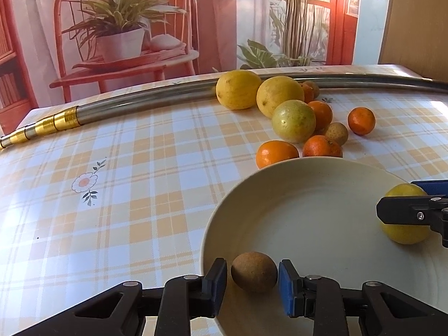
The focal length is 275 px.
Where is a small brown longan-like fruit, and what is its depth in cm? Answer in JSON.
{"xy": [254, 272], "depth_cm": 15.1}
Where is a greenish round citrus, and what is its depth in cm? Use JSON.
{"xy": [293, 121], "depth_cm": 27.1}
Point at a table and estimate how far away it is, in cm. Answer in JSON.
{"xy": [109, 186], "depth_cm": 24.8}
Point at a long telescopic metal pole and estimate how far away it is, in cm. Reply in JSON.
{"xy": [153, 102], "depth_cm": 35.2}
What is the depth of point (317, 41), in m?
0.723
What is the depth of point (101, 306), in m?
0.078
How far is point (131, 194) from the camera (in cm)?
24.1
